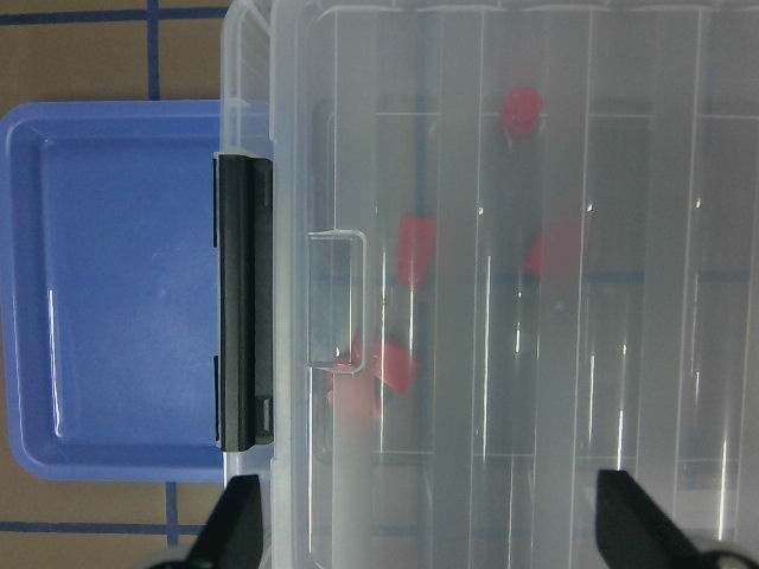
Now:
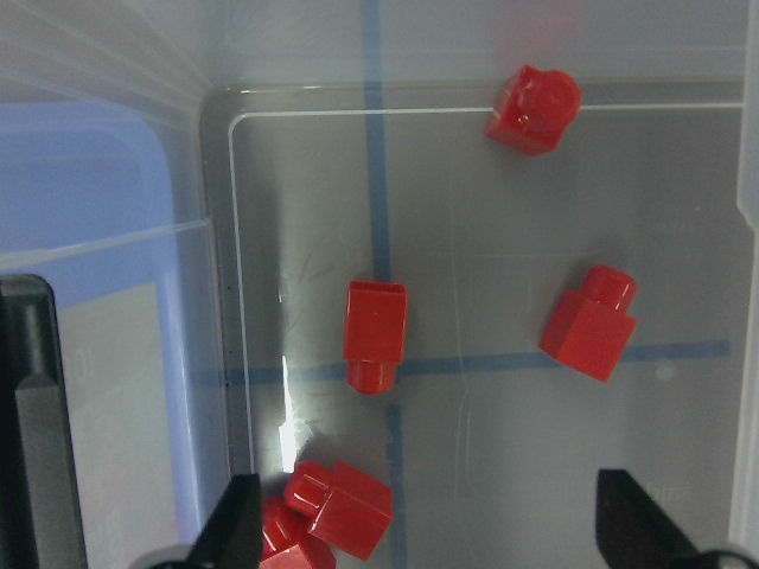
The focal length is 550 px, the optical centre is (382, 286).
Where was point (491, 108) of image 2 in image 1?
[497, 113]
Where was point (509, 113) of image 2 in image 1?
[504, 114]
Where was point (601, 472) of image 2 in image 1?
on the gripper
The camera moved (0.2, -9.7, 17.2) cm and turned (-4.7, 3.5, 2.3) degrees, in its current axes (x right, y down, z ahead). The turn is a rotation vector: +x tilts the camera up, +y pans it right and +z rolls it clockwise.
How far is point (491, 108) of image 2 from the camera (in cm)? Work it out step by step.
In image 1: (497, 113)
Lens distortion: small
With the camera's turn undone = (497, 113) rotated by (4.7, -3.5, -2.3) degrees = (457, 60)
Shift in y = 60 - 108 = -48 px
Pixels from centre = 60 - 286 = -226 px
Depth = (focal length × move down - pixels from centre × move ahead) / shift = (550 × (-9.7) - (-226) × 17.2) / (-48) = (-5335 - (-3887.2)) / (-48) = -1447.8 / (-48) = 30.2 cm
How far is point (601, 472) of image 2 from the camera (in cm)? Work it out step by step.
In image 1: it moves with the camera, so can't triangulate
Depth by eye ≈ 14.0 cm
